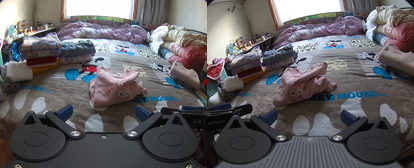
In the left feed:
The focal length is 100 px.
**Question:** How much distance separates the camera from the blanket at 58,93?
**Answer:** ~35.0 centimeters.

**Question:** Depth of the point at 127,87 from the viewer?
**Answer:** ~32.4 centimeters.

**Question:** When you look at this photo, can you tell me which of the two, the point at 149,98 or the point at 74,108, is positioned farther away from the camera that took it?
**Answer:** The point at 149,98.

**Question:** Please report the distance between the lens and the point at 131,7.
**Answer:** ~144.7 centimeters.

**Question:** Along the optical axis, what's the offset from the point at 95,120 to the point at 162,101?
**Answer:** ~7.6 centimeters.

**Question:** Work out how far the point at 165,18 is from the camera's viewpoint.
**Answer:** ~138.1 centimeters.

